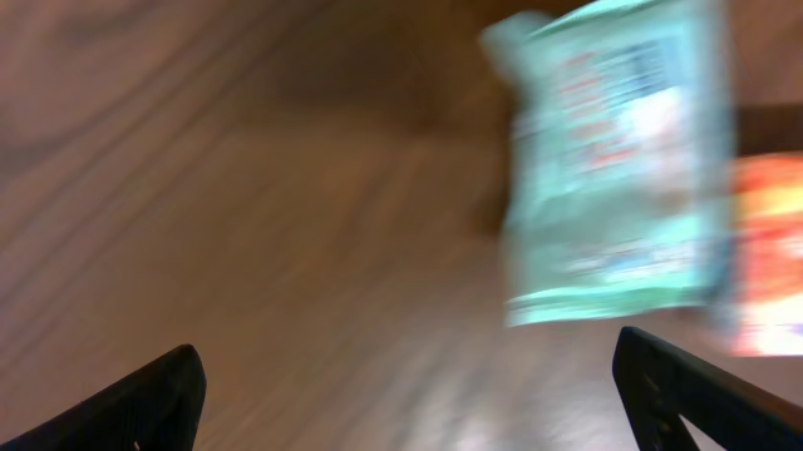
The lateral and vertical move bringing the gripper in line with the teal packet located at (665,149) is 10.2 cm to the right and 3.3 cm up.
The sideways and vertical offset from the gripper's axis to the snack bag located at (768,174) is 14.2 cm to the right and 2.4 cm up.
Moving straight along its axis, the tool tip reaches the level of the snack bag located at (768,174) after 7.9 cm.
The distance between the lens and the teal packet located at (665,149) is 15.4 cm.
